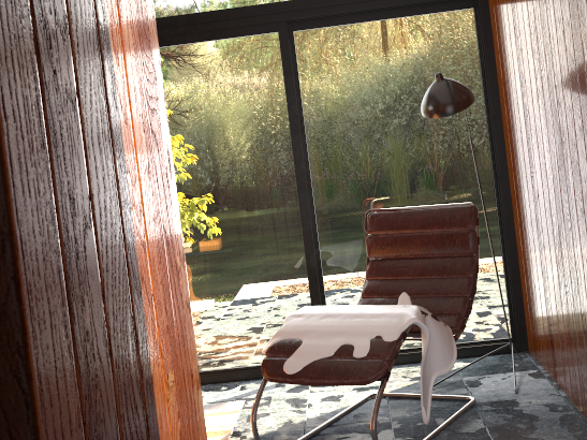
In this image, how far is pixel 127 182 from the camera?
1.15 m

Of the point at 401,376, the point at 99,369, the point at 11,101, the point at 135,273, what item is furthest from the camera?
the point at 401,376

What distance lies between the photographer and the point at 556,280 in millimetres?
4213

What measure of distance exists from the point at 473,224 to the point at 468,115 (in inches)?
35.5

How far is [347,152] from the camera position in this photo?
5.19 m

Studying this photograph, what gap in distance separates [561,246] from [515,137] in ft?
2.97

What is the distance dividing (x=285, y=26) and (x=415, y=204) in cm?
120

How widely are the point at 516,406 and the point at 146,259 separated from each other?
3.34 metres

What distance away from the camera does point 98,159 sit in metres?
1.03

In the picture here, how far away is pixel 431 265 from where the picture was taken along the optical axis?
4.55m

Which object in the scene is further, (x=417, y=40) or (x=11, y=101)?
(x=417, y=40)

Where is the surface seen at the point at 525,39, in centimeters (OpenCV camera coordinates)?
(103, -80, 420)

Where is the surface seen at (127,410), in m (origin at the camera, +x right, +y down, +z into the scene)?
(-0.18, 0.21, 1.04)

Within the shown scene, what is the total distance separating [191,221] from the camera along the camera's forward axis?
17.2ft

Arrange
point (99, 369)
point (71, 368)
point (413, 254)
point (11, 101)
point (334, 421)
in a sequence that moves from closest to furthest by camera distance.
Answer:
point (11, 101) → point (71, 368) → point (99, 369) → point (334, 421) → point (413, 254)

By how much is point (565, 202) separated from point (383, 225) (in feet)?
3.56

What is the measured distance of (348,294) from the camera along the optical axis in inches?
207

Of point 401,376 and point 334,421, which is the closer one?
point 334,421

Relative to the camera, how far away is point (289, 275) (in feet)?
17.1

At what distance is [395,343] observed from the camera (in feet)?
12.1

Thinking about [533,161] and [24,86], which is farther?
[533,161]

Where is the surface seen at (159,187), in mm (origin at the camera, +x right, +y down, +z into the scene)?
(-191, -47, 1354)

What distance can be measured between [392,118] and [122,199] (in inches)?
163
